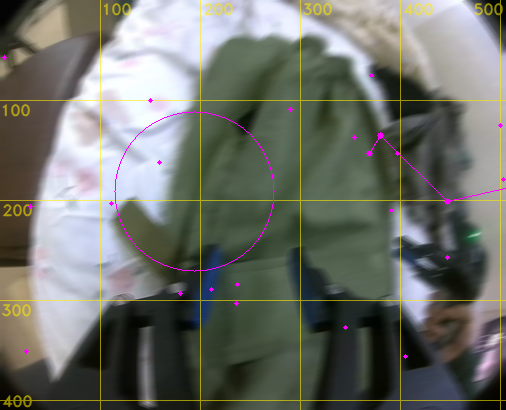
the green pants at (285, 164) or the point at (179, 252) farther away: the green pants at (285, 164)
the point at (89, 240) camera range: 10.1 cm
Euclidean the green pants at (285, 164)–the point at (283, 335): 14.4 cm
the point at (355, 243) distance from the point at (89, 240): 24.0 cm
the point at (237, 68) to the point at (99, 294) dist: 23.9 cm
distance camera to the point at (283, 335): 13.3 cm
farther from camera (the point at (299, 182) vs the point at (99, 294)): the point at (299, 182)
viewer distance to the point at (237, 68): 16.5 cm
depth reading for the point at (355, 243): 18.2 cm
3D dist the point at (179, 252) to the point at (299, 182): 11.1 cm
